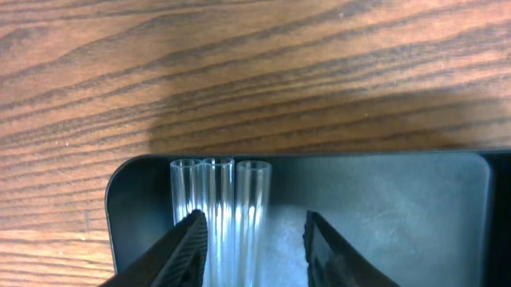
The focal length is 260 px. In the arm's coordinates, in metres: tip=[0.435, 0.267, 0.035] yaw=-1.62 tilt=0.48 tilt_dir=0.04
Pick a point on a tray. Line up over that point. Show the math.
Tray: at (399, 208)
Where the gripper would land: (266, 191)
Error right in the picture ≈ 0.069 m
Error up in the picture ≈ -0.010 m
Picture right, in the arm's axes = (cos(yaw), sin(yaw)) = (cos(-1.62), sin(-1.62)) = (-0.049, -0.999)
Picture up, in the arm's axes = (-sin(yaw), cos(yaw)) = (0.999, -0.049)
Move = error right × picture right + error up × picture up = 0.069 × (-0.049, -0.999) + (-0.010) × (0.999, -0.049) = (-0.013, -0.068) m
Target = tip + move = (0.435, 0.267) + (-0.013, -0.068) = (0.422, 0.199) m
Length of the move = √((-0.013)² + (-0.068)²) = 0.069 m
Lined up to begin with (within 0.02 m)? 0.069 ≥ 0.02, so no
